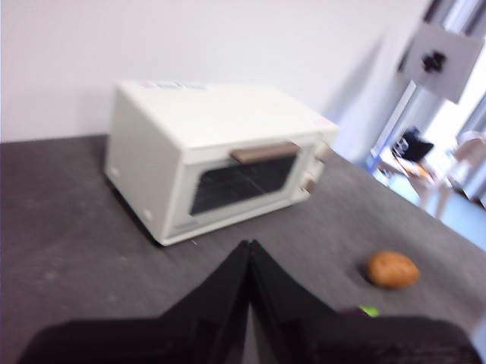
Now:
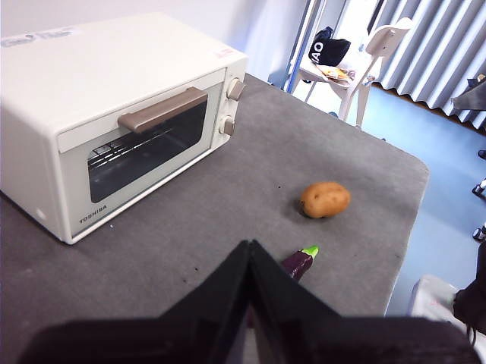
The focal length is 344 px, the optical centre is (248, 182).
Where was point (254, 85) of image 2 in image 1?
[337, 159]
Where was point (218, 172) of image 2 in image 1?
[291, 223]
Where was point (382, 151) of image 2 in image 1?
[458, 244]
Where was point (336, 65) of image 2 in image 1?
[419, 163]
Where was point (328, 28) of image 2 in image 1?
[414, 127]
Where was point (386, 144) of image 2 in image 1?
[463, 239]
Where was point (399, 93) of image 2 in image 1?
[483, 205]
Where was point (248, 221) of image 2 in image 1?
[312, 271]
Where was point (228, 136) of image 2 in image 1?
[308, 194]
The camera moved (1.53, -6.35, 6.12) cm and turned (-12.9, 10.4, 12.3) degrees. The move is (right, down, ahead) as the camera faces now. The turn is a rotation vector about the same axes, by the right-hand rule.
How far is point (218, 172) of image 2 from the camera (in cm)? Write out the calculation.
Same point in image 1: (291, 223)
Lens distortion: small
Without the rotation = (291, 223) rotated by (12.9, -10.4, -12.3) degrees = (228, 142)
Parallax in y = 142 − 172 = -30 px
Pixels from centre = 142 − 182 = -40 px
Depth = (focal length × move down − pixels from centre × move ahead) / parallax = (344 × (-6.35) − (-40) × 6.12) / (-30) = (-2184.4 − (-244.8)) / (-30) = -1939.6 / (-30) = 64.7 cm
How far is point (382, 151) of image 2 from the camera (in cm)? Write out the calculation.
Same point in image 1: (458, 244)
Lens distortion: small
Without the rotation = (458, 244) rotated by (12.9, -10.4, -12.3) degrees = (380, 129)
Parallax in y = 129 − 151 = -22 px
Pixels from centre = 129 − 182 = -53 px
Depth = (focal length × move down − pixels from centre × move ahead) / parallax = (344 × (-6.35) − (-53) × 6.12) / (-22) = (-2184.4 − (-324.36)) / (-22) = -1860.04 / (-22) = 84.5 cm
